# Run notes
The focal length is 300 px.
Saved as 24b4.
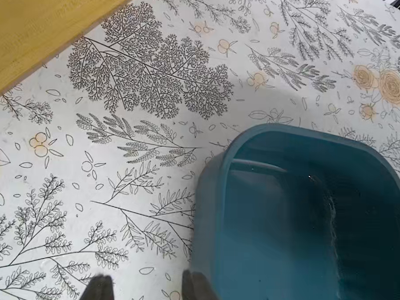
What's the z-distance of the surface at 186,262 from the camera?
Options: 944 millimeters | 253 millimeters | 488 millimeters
253 millimeters
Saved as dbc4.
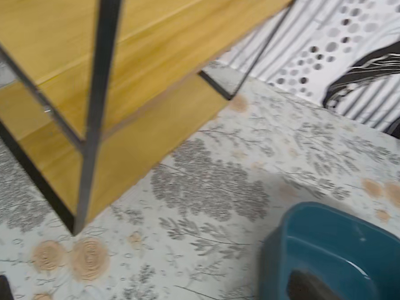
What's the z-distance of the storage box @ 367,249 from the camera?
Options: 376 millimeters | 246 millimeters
376 millimeters
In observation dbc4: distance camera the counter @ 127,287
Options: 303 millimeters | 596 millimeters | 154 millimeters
303 millimeters
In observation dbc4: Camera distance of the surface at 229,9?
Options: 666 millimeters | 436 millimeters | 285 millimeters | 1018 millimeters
285 millimeters
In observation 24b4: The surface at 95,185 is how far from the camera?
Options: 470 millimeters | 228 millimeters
228 millimeters
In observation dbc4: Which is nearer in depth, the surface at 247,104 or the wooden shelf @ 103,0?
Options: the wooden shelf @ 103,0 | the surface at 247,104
the wooden shelf @ 103,0
